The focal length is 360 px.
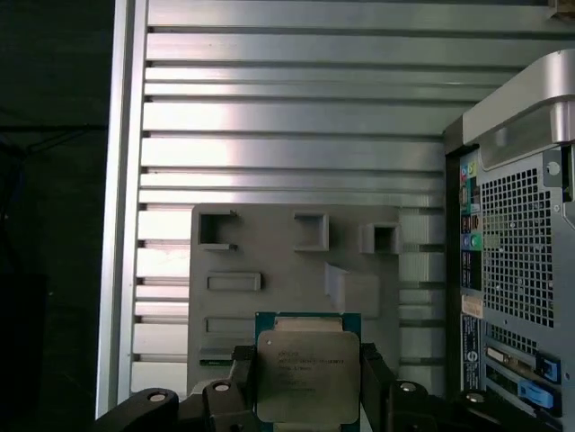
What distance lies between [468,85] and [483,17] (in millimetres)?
81

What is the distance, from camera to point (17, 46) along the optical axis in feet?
4.190

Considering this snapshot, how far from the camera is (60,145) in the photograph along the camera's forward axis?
124.3 centimetres

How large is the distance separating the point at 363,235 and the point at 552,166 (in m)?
0.170

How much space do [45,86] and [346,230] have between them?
137.1 cm

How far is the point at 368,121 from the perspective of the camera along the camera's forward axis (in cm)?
39.0

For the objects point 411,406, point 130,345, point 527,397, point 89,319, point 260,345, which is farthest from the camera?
point 89,319

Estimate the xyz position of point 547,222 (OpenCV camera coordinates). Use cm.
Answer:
(18.0, 0.2, 24.2)

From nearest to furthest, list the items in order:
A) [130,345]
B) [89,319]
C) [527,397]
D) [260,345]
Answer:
[260,345] < [527,397] < [130,345] < [89,319]

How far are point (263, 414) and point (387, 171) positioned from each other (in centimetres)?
30.0

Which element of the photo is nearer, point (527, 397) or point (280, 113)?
point (527, 397)

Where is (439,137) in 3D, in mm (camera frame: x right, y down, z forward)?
(170, -91, 391)

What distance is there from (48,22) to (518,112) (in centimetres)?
159.0

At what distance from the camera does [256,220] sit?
1.239 feet

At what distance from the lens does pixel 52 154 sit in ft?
4.075

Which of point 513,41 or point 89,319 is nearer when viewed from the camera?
point 513,41

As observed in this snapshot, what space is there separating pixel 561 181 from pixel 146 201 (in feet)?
1.197

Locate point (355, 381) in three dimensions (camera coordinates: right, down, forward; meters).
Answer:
(0.029, 0.067, 0.147)

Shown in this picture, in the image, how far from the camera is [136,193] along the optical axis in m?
0.385

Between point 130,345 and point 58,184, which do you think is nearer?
point 130,345

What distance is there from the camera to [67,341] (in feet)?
3.937

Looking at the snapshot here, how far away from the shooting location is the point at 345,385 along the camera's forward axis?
0.482ft

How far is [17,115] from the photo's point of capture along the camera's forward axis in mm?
1255
